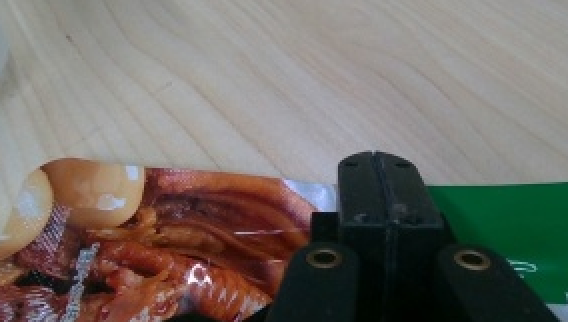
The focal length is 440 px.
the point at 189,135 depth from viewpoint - 13.8 centimeters
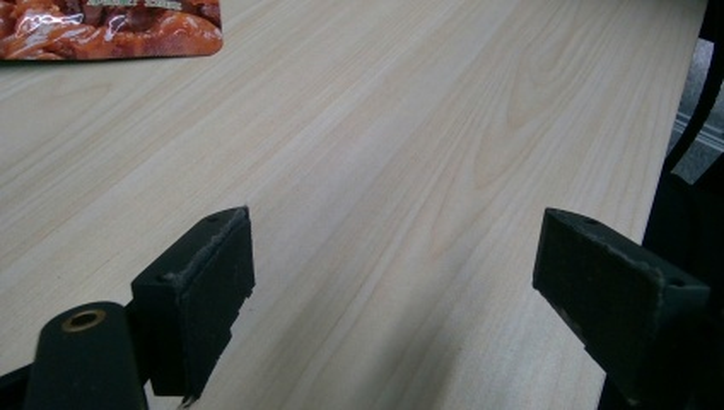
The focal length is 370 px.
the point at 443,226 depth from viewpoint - 15.0 centimeters
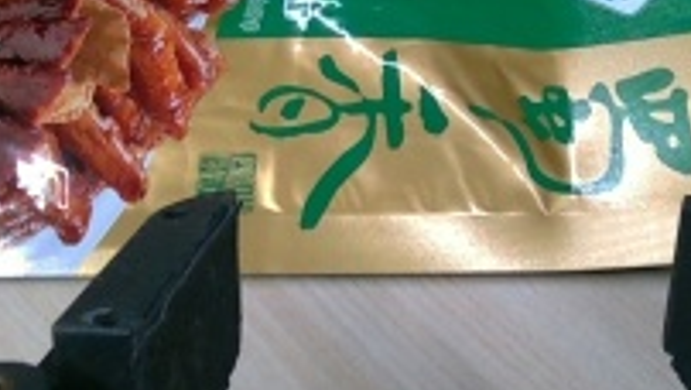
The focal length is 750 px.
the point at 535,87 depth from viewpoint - 17.3 centimeters
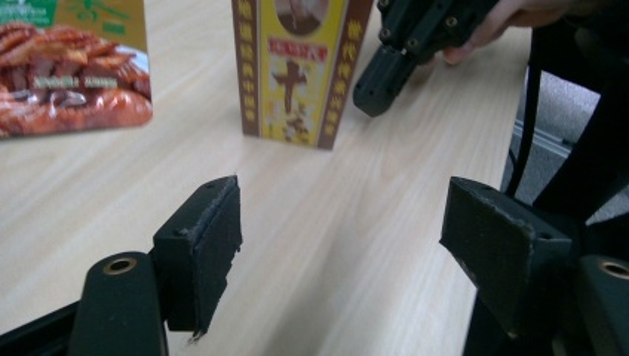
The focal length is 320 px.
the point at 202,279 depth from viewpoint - 7.0 centimeters
